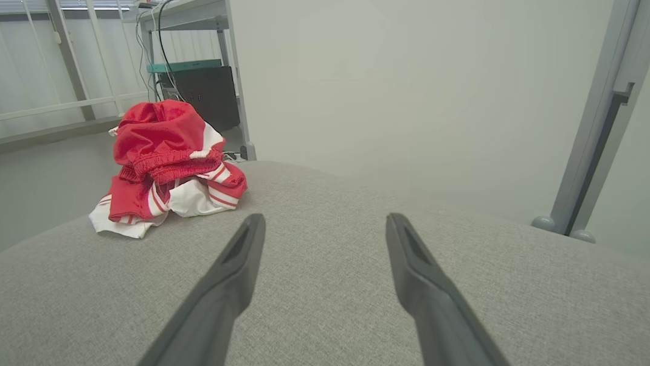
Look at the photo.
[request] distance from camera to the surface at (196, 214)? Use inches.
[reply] 14.6 in
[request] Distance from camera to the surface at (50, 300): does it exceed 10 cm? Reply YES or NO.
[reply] YES
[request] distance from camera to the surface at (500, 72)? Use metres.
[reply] 0.569 m
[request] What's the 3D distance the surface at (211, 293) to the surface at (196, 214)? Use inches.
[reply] 12.9 in
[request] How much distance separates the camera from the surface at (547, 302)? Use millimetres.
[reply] 225 mm
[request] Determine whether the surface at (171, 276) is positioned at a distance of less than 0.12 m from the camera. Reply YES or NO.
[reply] NO
